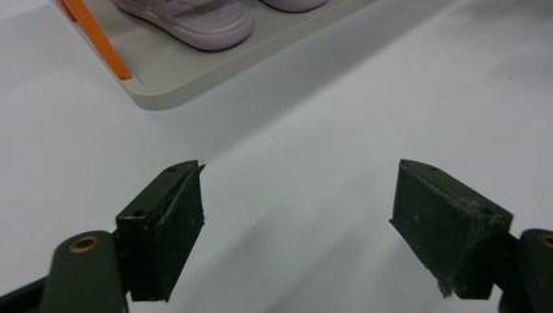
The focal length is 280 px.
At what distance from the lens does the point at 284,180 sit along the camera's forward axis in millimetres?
143

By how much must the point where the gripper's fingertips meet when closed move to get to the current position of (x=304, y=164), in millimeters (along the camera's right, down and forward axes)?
(5, -3, 34)

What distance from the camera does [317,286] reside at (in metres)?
0.112

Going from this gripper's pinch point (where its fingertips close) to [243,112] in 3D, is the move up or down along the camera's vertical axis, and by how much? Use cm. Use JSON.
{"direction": "up", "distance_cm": 3.4}

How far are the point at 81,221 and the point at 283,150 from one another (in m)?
0.105

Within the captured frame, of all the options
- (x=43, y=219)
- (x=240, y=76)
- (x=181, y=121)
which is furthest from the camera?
(x=240, y=76)

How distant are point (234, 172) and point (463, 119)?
0.134 metres

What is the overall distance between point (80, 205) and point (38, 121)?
0.081 m

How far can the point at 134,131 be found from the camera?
0.169 metres

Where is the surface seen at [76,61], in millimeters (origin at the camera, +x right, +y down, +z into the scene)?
(-155, -74, 218)

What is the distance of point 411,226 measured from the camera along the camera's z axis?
3.48 inches

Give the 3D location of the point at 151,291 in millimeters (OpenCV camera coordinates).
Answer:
(-28, 30, 62)

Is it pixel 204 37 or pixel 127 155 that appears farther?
pixel 204 37

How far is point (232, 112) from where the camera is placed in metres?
0.174

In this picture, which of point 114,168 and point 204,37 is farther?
point 204,37

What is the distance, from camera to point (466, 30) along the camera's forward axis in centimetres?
21.8

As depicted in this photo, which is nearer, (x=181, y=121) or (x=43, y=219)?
(x=43, y=219)

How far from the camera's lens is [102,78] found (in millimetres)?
203

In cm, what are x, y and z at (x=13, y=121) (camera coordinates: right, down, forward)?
(-16.8, -2.2, 17.9)

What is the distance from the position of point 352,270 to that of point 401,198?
4.0 cm

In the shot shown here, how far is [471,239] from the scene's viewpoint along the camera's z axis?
6.6 cm

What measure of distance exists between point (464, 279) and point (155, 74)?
192 mm

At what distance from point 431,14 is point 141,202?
266 millimetres

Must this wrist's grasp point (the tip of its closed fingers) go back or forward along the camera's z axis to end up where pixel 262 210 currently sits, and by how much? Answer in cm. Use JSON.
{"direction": "forward", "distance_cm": 1.9}

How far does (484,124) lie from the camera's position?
0.522 ft

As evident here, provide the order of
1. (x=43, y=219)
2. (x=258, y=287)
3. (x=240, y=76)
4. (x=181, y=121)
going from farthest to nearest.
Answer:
(x=240, y=76) → (x=181, y=121) → (x=43, y=219) → (x=258, y=287)

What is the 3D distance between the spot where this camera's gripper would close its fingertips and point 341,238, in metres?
0.035
